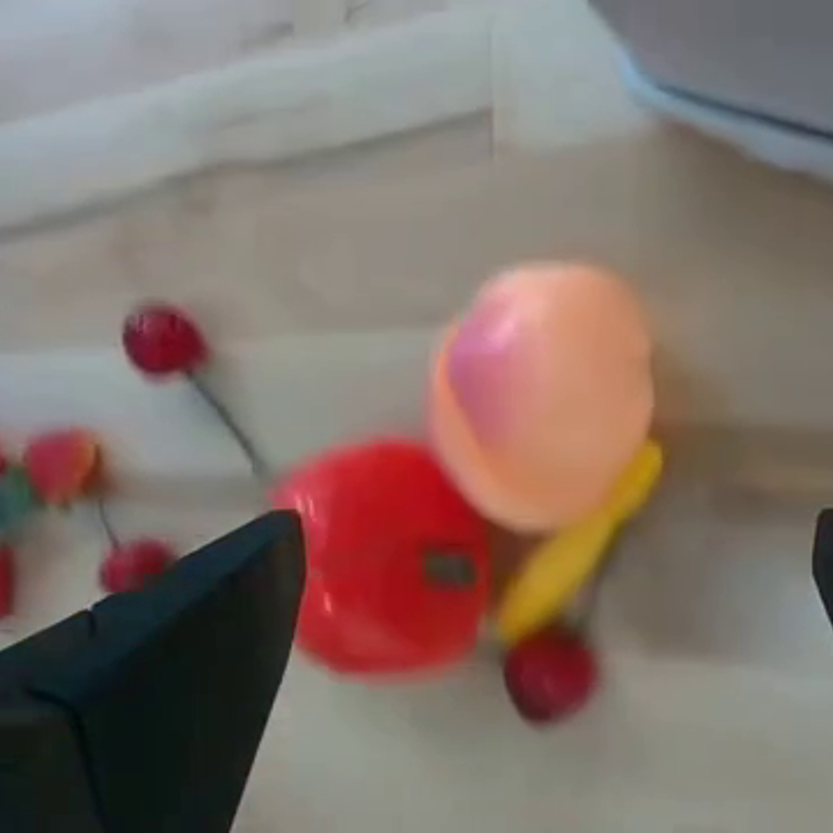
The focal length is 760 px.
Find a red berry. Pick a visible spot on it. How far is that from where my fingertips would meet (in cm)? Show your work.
Where the fingertips would meet: pixel (583, 538), depth ≈ 10.9 cm
Red berry: pixel (167, 350), depth ≈ 23.5 cm
Ahead = object depth - fingertip depth = 23.5 - 10.9 = 12.6 cm
Right of the fingertips ≈ -11.7 cm
Down from the fingertips ≈ -3.7 cm
Straight-line distance = √(ahead² + right² + down²) = √(12.6² + (-11.7)² + (-3.7)²) = 17.6 cm
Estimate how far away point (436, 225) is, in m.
0.21
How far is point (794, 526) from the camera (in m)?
0.18
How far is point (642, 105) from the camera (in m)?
0.19
